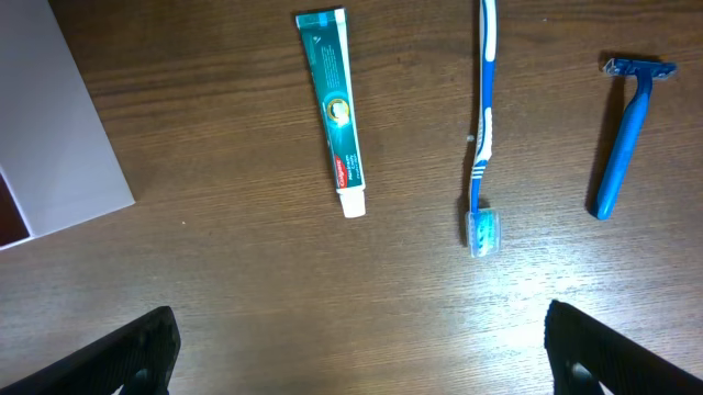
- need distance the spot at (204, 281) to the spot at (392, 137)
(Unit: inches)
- 7.7 in.
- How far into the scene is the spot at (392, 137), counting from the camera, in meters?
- 0.269 m.
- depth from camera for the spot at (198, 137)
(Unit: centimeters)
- 27.6 cm.
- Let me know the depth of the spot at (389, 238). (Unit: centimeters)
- 28.6 cm.
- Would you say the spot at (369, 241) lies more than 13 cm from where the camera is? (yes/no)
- Yes.
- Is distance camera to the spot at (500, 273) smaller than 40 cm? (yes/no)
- Yes.
